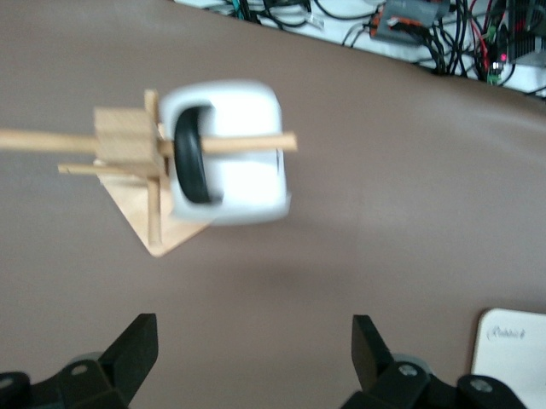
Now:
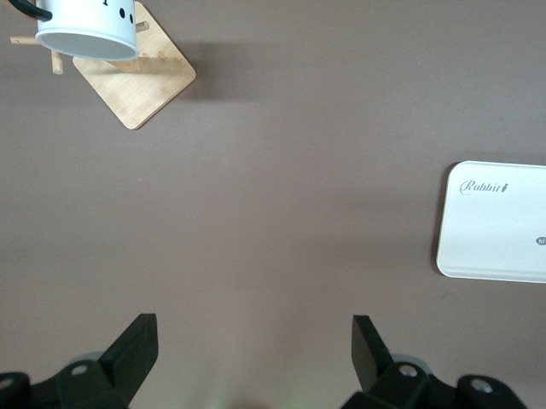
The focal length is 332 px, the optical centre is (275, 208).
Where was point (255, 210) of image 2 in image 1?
[291, 355]
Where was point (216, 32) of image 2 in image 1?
hidden
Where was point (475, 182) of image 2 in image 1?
[500, 329]
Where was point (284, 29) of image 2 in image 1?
[341, 164]
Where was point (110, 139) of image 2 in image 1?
[123, 263]
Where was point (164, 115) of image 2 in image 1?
[198, 240]
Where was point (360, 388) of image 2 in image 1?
on the gripper
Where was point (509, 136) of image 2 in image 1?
[526, 285]
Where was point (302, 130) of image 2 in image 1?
[349, 269]
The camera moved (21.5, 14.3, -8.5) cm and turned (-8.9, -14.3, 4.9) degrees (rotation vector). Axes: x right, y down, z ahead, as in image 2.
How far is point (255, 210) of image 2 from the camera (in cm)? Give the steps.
Match in image 1: (291, 355)
Lens distortion: small
Corrected for the turn = (291, 355) rotated by (8.9, 14.3, -4.9) degrees = (384, 297)
Shift in x = 384 − 255 = 129 px
Pixels from centre = 384 − 275 = 109 px
Depth = (focal length × move right − pixels from centre × move ahead) / shift = (332 × 21.5 − 109 × (-8.5)) / 129 = (7138 − (-926.5)) / 129 = 8064.5 / 129 = 62.5 cm
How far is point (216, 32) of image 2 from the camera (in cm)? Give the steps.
Match in image 1: hidden, so can't triangulate
Depth ≈ 57.6 cm
